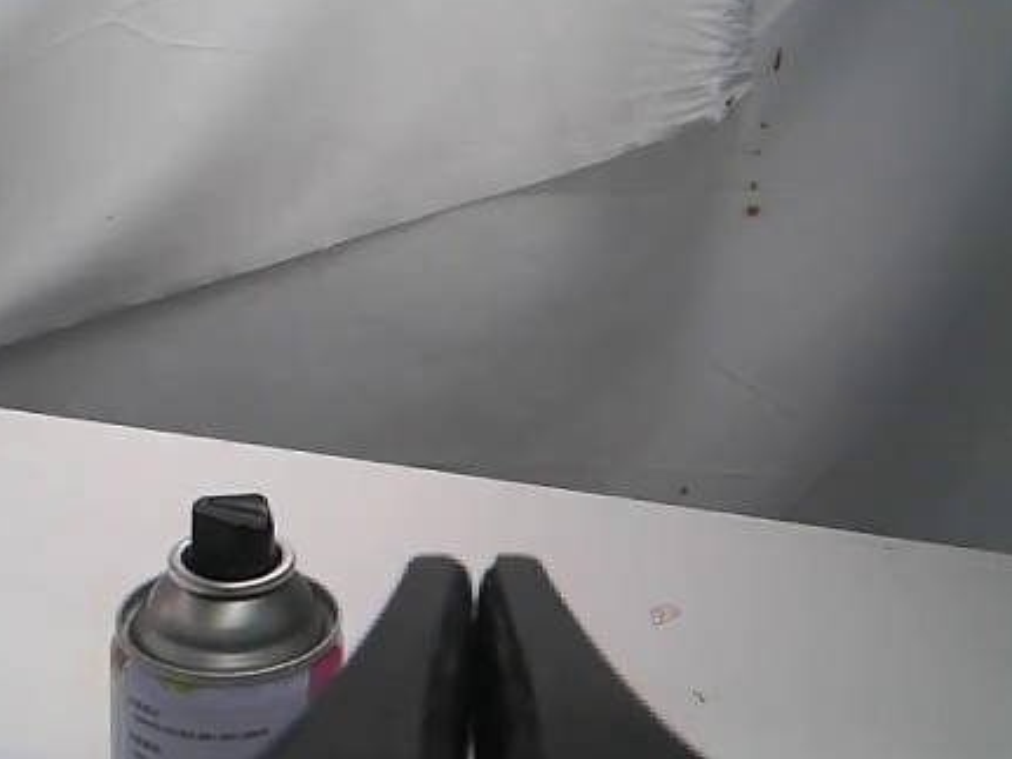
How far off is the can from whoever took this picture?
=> 0.282 meters
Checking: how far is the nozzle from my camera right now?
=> 0.288 meters
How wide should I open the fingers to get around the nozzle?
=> 0.021 meters
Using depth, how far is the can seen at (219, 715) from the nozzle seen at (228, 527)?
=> 0.045 meters
